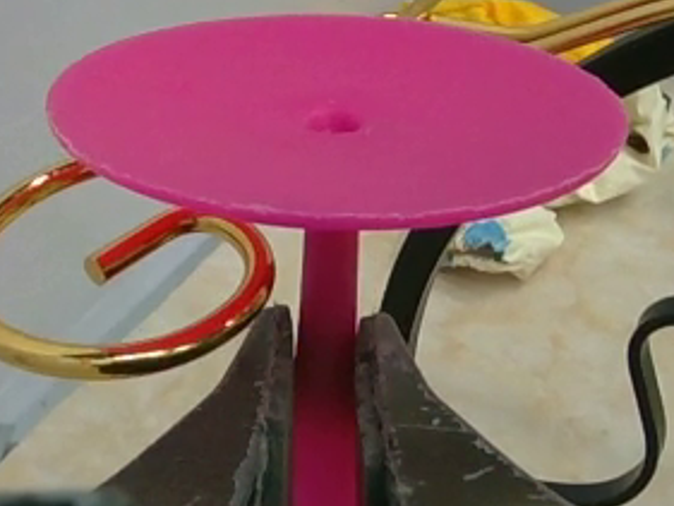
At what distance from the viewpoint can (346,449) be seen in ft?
0.409

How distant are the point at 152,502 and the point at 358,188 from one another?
0.041 metres

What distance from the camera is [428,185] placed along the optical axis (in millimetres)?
104

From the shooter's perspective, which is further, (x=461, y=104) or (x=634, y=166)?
(x=634, y=166)

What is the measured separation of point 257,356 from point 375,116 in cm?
3.4

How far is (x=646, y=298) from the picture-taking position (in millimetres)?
547

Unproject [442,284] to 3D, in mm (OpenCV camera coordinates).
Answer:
(61, 18, 548)

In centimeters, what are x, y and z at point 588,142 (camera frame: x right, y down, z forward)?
(3.0, -1.3, 11.3)

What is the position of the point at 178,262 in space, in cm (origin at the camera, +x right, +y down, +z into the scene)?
(-9.3, 0.5, 55.1)

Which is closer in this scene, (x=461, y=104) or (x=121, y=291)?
(x=461, y=104)

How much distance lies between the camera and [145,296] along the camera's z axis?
0.525 metres

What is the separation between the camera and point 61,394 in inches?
18.36

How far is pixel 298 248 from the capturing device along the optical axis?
56.9 centimetres

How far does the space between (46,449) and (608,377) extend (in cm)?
28.1

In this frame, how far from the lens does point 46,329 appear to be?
481 mm

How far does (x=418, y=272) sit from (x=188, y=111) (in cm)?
10.0

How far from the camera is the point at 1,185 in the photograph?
0.426 m

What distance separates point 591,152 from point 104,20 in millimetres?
391

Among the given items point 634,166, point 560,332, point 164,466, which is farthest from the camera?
point 634,166

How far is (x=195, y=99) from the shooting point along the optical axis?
121 mm

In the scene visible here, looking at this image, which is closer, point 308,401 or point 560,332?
point 308,401

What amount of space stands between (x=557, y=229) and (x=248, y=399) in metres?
0.479

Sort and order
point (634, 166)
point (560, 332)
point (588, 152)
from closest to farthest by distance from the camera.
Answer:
1. point (588, 152)
2. point (560, 332)
3. point (634, 166)
